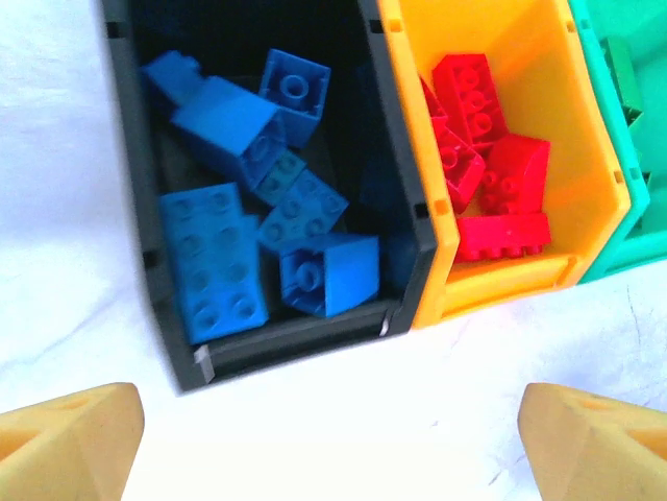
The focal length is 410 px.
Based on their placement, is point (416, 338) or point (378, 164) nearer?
point (378, 164)

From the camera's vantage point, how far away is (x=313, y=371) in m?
0.234

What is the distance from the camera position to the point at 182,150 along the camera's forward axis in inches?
9.07

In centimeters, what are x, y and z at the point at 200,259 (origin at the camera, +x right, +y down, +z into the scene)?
(-5.4, 0.3, 17.5)

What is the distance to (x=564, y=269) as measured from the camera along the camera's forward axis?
0.803 feet

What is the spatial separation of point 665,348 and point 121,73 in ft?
1.317

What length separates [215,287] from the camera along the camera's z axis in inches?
6.88

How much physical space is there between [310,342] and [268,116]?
4.36 inches

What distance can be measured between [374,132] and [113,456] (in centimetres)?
16.5

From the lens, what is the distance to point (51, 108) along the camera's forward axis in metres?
0.217

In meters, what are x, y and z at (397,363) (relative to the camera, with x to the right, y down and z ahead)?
(0.043, 0.068, 0.250)

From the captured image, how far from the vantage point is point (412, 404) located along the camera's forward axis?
0.248m

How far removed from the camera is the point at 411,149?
184mm

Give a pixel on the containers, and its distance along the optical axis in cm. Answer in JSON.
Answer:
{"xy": [500, 283], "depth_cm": 22.9}

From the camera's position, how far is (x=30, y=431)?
0.226 ft

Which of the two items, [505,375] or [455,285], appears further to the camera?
[505,375]

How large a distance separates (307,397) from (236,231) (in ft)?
0.356

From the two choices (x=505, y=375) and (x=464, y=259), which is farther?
(x=505, y=375)
